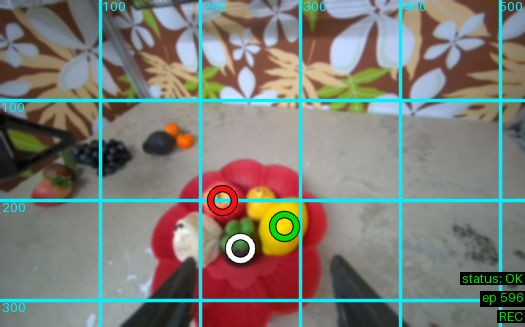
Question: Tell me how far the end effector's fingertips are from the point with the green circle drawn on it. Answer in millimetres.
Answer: 161 mm

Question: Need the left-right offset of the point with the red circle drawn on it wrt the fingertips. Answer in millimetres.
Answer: left 59 mm

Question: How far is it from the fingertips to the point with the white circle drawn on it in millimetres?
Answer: 163 mm

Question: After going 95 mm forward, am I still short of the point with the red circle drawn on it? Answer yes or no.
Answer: yes

